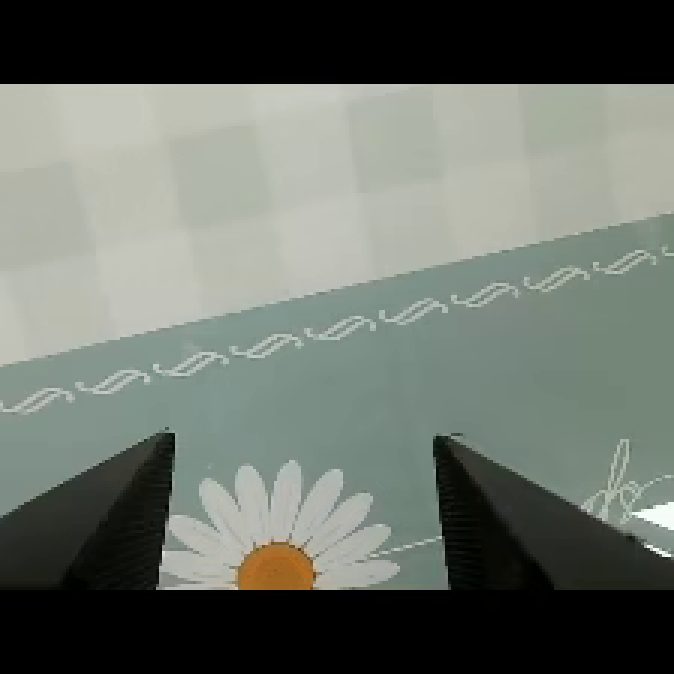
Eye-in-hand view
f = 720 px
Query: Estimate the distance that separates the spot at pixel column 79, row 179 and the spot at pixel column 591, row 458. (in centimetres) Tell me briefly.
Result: Approximately 27.3 cm.
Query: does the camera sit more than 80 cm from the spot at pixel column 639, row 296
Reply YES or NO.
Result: NO
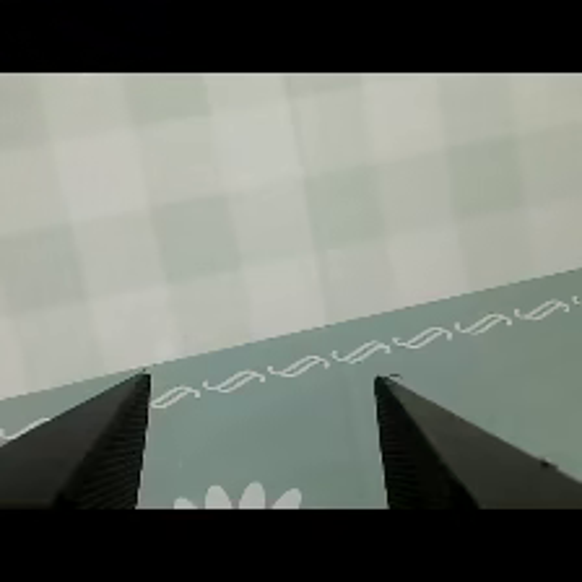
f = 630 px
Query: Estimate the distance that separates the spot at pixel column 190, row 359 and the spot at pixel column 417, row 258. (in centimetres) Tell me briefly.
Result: Approximately 13.1 cm.
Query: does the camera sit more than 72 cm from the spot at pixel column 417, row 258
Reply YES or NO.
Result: NO
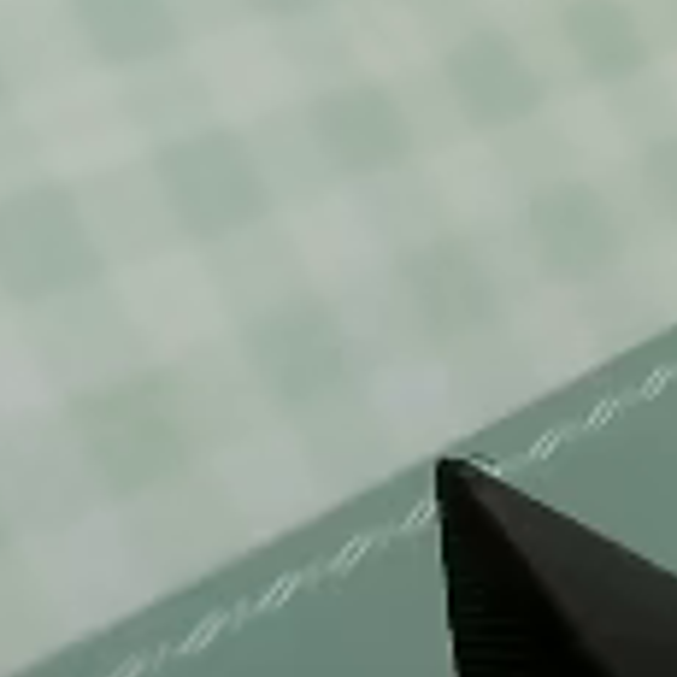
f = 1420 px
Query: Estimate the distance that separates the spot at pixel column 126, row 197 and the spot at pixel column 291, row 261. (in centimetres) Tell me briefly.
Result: Approximately 7.1 cm.
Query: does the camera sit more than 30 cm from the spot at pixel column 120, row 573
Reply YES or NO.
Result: YES
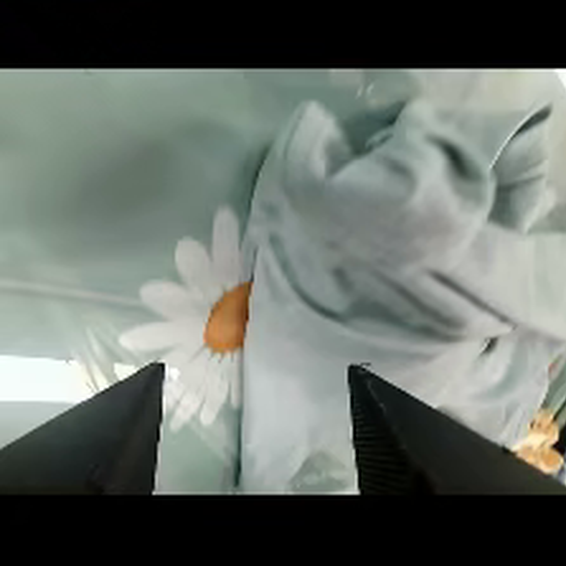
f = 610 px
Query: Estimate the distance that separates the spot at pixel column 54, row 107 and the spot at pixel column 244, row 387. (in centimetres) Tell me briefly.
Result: Approximately 16.9 cm.
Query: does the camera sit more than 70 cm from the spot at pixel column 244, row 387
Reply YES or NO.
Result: NO
